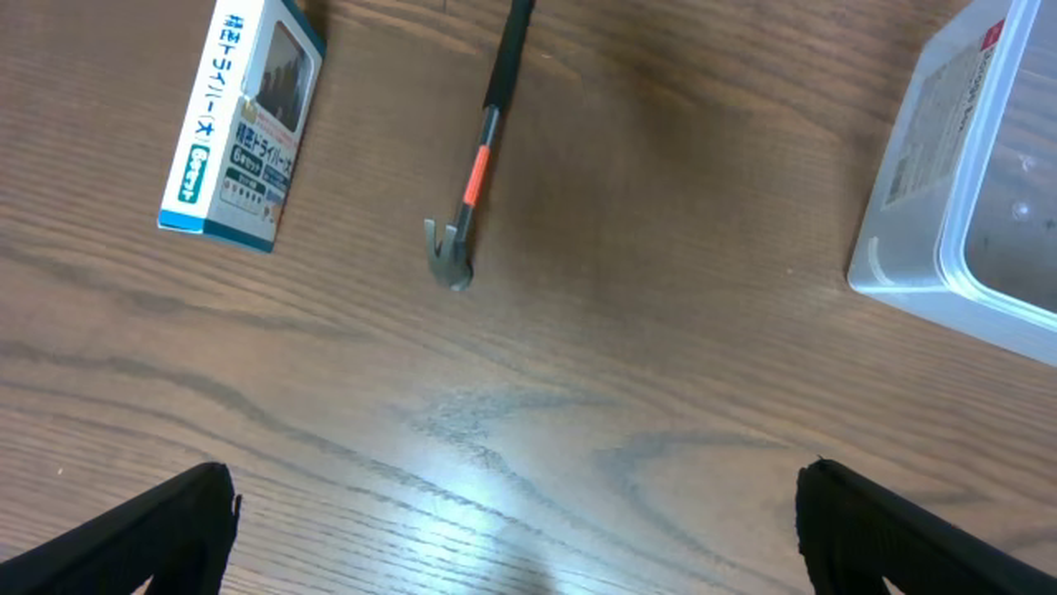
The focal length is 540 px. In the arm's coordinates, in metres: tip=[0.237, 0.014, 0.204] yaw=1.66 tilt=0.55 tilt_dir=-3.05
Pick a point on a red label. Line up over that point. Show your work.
Red label: pixel (993, 35)
Spot straight below the gripper: (529, 392)
Gap right in the image ≈ 0.200 m
Gap up in the image ≈ 0.163 m
Image right, in the arm's axes = (cos(yaw), sin(yaw)) = (cos(1.66), sin(1.66)) = (-0.089, 0.996)
Image up, in the arm's axes = (-sin(yaw), cos(yaw)) = (-0.996, -0.089)
Move = gap right × image right + gap up × image up = 0.200 × (-0.089, 0.996) + 0.163 × (-0.996, -0.089) = (-0.180, 0.185) m
New position = tip + move = (0.237, 0.014) + (-0.180, 0.185) = (0.057, 0.199) m
Length of the move = √((-0.180)² + 0.185²) = 0.258 m
Lined up before moving (within 0.02 m)? 0.258 ≥ 0.02, so no
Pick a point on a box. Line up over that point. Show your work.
Box: pixel (261, 55)
Spot straight below the gripper: (529, 392)
Gap right in the image ≈ -0.132 m
Gap up in the image ≈ 0.164 m
Image right, in the arm's axes = (cos(yaw), sin(yaw)) = (cos(1.66), sin(1.66)) = (-0.089, 0.996)
Image up, in the arm's axes = (-sin(yaw), cos(yaw)) = (-0.996, -0.089)
Move = gap right × image right + gap up × image up = -0.132 × (-0.089, 0.996) + 0.164 × (-0.996, -0.089) = (-0.152, -0.146) m
New position = tip + move = (0.237, 0.014) + (-0.152, -0.146) = (0.085, -0.132) m
Length of the move = √((-0.152)² + (-0.146)²) = 0.211 m
Lined up before moving (within 0.02 m)? 0.211 ≥ 0.02, so no
